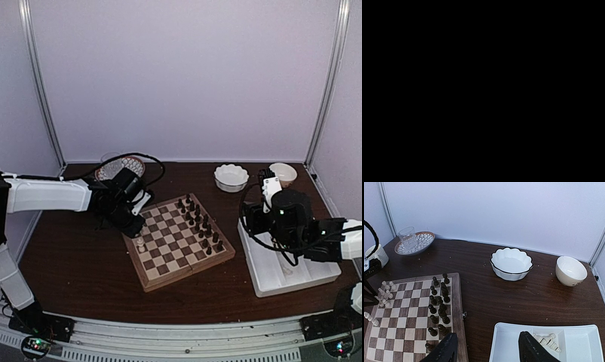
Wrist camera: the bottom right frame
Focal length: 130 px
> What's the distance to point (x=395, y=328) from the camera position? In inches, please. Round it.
9
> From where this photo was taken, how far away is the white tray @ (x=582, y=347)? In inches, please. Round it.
9
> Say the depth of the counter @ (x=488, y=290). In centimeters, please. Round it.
37
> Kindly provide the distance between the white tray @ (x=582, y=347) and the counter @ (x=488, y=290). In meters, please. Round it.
0.31
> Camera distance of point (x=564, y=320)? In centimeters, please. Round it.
29
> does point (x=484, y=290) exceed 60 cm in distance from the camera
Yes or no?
No
